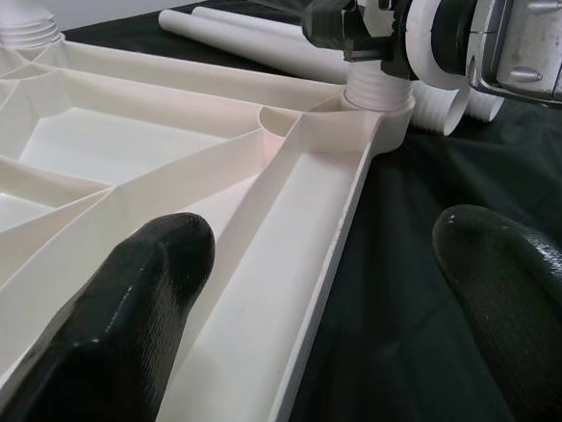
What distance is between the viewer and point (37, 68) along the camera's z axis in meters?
0.310

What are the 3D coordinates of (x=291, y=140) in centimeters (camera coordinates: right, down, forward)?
(0.7, -4.7, 25.7)

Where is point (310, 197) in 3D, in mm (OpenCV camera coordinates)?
(18, -8, 237)

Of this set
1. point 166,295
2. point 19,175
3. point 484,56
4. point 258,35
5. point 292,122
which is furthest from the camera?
point 258,35

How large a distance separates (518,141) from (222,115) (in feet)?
0.803

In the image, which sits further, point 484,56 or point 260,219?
point 260,219

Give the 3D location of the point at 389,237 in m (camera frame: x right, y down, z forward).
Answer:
(0.065, 0.016, 0.233)

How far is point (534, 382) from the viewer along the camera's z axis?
0.215 ft

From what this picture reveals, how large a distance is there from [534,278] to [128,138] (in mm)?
282

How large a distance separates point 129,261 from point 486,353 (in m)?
0.072

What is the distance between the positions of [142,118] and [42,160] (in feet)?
0.252

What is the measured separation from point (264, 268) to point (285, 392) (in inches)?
2.75

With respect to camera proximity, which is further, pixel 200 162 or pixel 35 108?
pixel 35 108

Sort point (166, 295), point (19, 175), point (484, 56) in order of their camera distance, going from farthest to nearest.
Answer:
point (19, 175) > point (484, 56) > point (166, 295)

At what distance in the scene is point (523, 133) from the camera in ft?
1.085

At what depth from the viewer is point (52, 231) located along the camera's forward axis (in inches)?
7.11

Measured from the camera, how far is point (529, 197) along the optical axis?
26.4cm

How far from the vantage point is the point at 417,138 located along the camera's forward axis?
1.032 ft

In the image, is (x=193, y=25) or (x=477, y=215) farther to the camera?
(x=193, y=25)

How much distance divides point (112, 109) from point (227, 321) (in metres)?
0.222

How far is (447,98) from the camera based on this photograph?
11.62 inches

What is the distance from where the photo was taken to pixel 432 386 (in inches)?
6.53

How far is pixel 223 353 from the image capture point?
163mm
